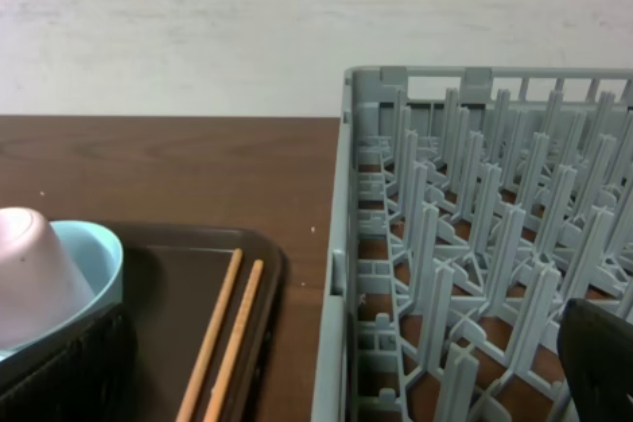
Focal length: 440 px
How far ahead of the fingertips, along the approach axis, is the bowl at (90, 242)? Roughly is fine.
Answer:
20 cm ahead.
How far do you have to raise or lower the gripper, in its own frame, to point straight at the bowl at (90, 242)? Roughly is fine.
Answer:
It's 10 cm down in the gripper's frame.
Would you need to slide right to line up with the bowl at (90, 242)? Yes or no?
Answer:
no
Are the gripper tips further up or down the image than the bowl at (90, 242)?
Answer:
The gripper tips are further down in the image.
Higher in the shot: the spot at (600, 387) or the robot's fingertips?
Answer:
The robot's fingertips are higher in the shot.
